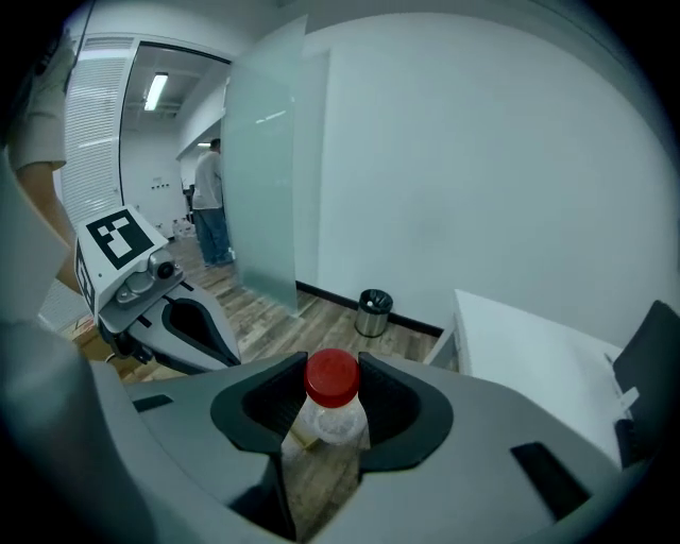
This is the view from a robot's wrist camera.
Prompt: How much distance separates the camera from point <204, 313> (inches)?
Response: It's roughly 5.7in from the lens.

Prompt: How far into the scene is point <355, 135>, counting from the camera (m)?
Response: Roughly 0.867m from the viewpoint.

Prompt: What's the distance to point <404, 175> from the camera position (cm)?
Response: The camera is 85.9cm from point <404, 175>.

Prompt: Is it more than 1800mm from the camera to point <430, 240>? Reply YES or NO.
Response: NO.

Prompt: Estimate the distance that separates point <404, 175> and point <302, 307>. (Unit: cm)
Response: Somewhere around 129.8cm.

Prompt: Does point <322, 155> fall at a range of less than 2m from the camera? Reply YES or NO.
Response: YES.

